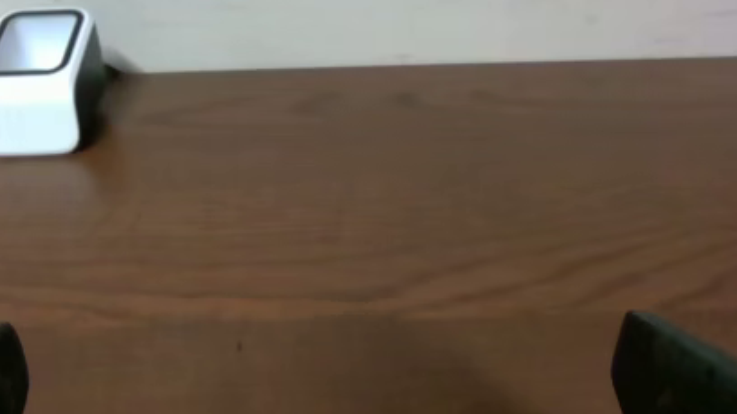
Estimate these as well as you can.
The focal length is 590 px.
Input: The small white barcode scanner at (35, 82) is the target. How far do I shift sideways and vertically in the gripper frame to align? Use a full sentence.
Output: The in-plane displacement from the gripper axis to the small white barcode scanner at (35, 82) amounts to 8.3in to the left and 2.4in down.
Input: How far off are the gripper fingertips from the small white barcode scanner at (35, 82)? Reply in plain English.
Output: Straight-line range from the fingertips to the small white barcode scanner at (35, 82): 16.4in.
